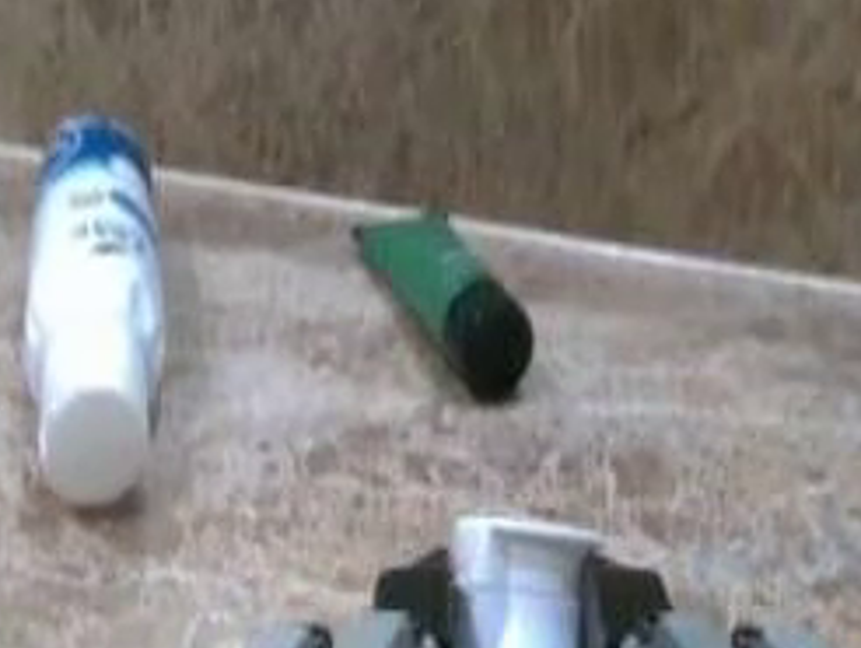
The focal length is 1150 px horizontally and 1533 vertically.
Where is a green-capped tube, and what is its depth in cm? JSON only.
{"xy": [453, 306], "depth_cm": 35.3}
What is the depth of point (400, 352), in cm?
37.2
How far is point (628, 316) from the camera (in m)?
0.403
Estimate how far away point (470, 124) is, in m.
0.445
